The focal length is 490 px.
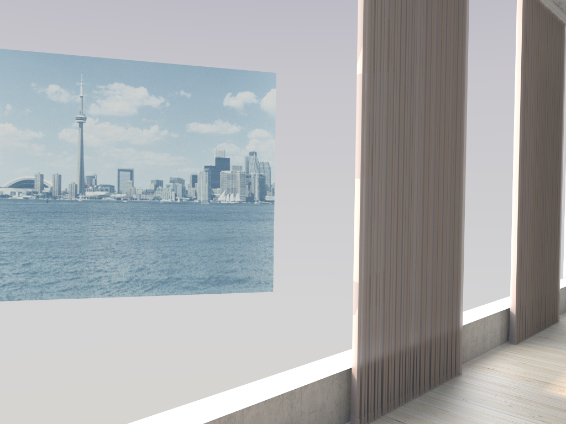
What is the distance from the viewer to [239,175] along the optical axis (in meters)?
32.3

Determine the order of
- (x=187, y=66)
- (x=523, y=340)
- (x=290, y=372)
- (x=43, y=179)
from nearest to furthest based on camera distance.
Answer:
(x=290, y=372) < (x=523, y=340) < (x=43, y=179) < (x=187, y=66)

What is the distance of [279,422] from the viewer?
2.04m

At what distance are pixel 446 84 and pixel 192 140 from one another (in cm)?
2958

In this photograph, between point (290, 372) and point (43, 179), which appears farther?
point (43, 179)

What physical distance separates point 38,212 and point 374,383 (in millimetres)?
30590

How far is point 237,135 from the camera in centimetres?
3216

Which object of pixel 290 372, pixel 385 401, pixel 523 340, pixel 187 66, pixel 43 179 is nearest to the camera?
pixel 290 372

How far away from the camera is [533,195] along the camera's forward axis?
396cm

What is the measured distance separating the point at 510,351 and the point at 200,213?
28911 millimetres

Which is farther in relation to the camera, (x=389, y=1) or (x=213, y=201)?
(x=213, y=201)

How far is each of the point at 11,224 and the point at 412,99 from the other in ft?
102

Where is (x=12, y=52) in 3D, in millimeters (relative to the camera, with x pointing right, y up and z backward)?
(-15729, 9321, -28554)

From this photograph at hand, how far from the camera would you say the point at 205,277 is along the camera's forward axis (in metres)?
31.8

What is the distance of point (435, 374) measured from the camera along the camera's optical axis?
2837 millimetres

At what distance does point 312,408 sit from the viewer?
2181mm

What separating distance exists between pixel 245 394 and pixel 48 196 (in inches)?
1203

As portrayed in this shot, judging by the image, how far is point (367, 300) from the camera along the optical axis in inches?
91.8

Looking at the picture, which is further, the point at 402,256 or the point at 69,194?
the point at 69,194

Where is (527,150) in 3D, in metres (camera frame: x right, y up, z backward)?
(1.91, 0.48, -3.83)

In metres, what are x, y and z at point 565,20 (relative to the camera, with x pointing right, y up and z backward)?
(2.53, 1.72, -4.40)

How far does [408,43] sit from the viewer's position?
255 cm

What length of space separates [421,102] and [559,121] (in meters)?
2.46
